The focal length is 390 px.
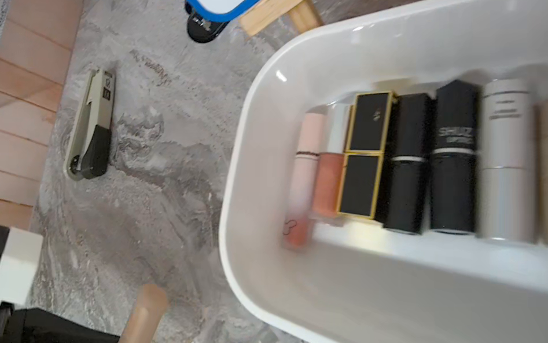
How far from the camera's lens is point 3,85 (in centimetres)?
60.9

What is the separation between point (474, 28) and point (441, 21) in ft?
0.051

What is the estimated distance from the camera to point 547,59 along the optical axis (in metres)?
0.229

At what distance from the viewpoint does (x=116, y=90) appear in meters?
0.522

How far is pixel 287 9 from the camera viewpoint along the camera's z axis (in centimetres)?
25.1

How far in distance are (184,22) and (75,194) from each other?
28.4 cm

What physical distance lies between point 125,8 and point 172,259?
0.391 m

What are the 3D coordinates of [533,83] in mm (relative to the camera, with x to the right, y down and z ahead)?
(122, -41, 230)

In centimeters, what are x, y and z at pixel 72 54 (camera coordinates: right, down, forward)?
(-40.7, -22.3, 71.2)

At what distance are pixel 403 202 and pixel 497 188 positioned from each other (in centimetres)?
4.2

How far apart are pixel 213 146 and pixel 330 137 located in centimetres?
14.0

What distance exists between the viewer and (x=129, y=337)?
23.8 centimetres

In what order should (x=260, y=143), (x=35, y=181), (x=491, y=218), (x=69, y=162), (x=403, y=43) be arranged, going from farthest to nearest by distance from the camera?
1. (x=35, y=181)
2. (x=69, y=162)
3. (x=260, y=143)
4. (x=403, y=43)
5. (x=491, y=218)

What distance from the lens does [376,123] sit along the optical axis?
25.6 centimetres

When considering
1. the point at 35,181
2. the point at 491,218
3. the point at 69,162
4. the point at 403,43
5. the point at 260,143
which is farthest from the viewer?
the point at 35,181

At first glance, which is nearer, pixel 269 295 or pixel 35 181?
pixel 269 295

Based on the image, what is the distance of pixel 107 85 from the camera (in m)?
0.510

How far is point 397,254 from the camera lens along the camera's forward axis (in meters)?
0.259

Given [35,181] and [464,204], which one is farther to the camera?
[35,181]

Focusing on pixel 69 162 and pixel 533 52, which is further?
pixel 69 162

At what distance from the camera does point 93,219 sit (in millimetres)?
481

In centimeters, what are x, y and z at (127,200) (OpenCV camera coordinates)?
(-17.8, 3.3, 44.3)

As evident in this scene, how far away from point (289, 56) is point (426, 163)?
0.099m
